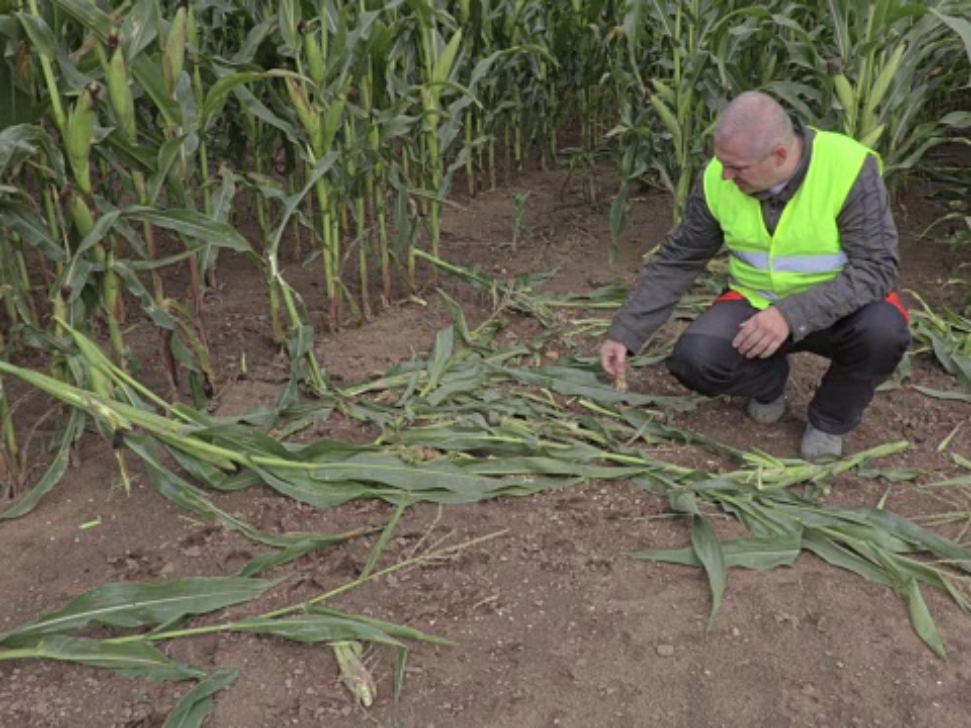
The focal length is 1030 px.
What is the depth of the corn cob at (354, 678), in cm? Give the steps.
Opposite edges: (343, 641), (367, 707)
Real size ≈ 16.4 cm
Apparent size = √((367 - 343)² + (707 - 641)²) = 70 px
Distance from the camera = focal length · real size / apparent size = 1030 · 16.4 / 70 = 241.3 cm
